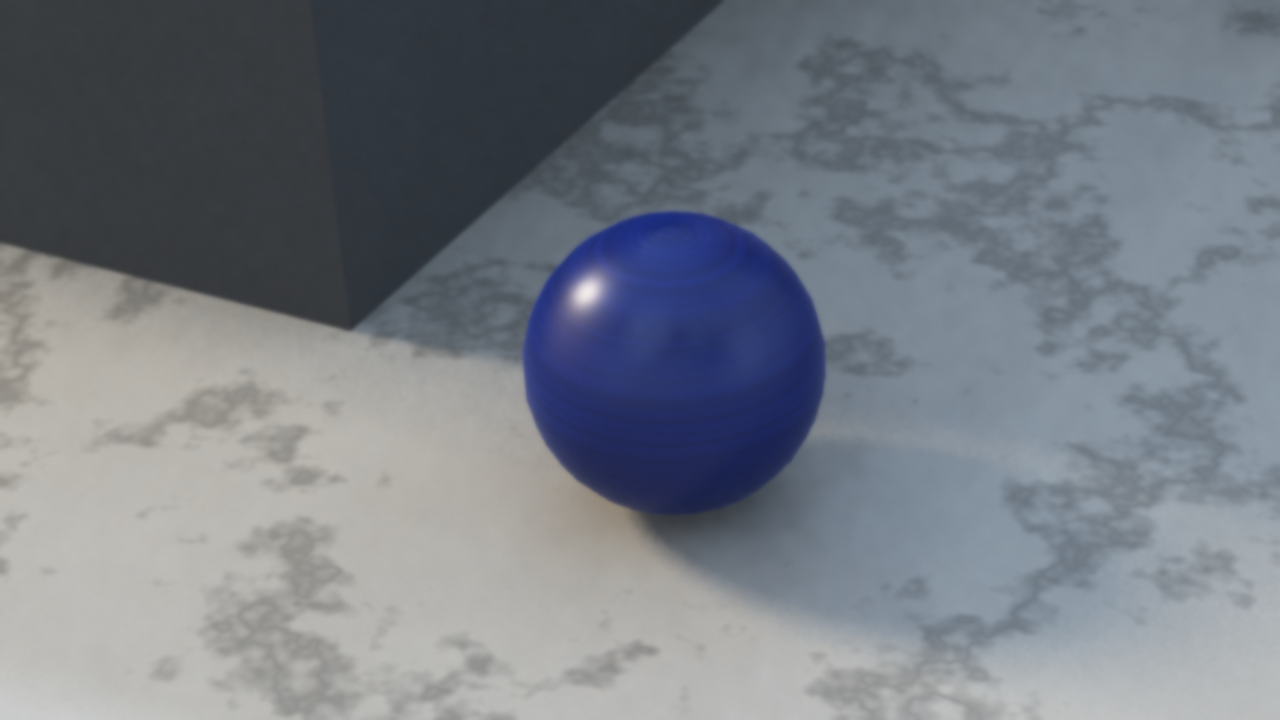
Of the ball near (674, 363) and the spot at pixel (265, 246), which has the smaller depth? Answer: ball near (674, 363)
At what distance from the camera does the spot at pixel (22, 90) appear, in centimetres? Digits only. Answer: 39.9
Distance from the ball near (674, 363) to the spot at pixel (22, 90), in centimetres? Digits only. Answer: 14.2
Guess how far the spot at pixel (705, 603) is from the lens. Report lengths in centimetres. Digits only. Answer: 32.8
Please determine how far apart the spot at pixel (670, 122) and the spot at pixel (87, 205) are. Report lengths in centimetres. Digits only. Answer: 11.0
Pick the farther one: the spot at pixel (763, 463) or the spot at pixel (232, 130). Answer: spot at pixel (232, 130)
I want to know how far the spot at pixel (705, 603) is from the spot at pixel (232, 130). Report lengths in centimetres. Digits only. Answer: 11.4
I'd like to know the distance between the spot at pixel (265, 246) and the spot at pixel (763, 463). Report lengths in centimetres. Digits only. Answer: 10.5
